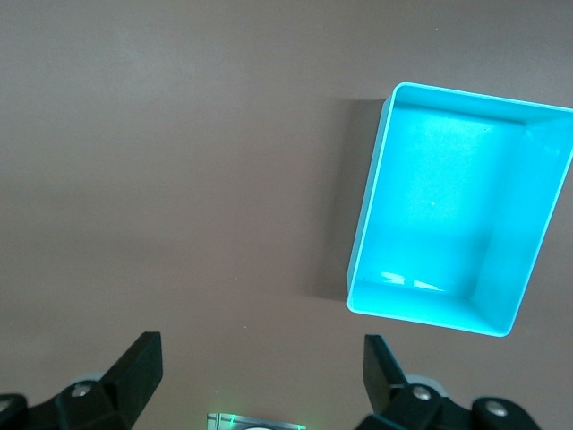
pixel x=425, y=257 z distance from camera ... 0.584 m
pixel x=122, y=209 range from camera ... 0.596 m
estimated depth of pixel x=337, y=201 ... 0.572 m
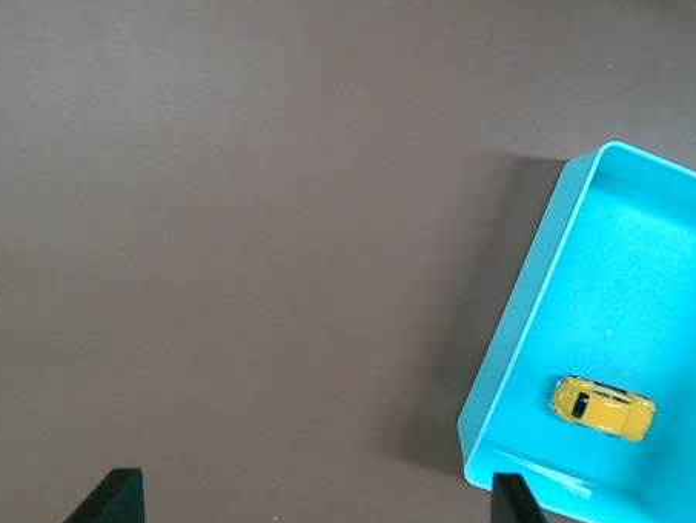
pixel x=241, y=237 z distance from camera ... 0.600 m
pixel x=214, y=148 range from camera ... 0.589 m
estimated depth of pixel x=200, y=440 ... 0.626 m
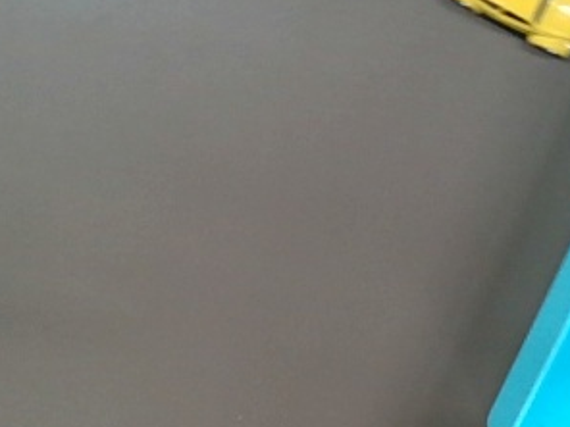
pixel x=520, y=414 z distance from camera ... 0.459 m
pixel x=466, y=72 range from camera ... 0.539 m
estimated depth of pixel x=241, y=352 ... 0.591 m
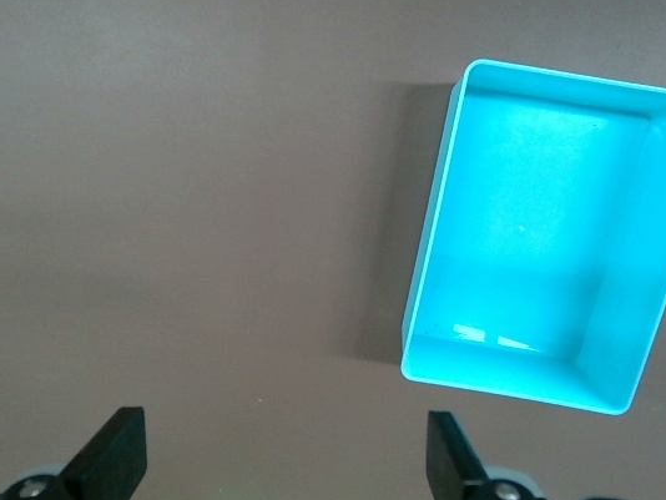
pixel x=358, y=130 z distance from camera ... 0.548 m
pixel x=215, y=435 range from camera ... 0.651 m
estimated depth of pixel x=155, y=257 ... 0.594 m
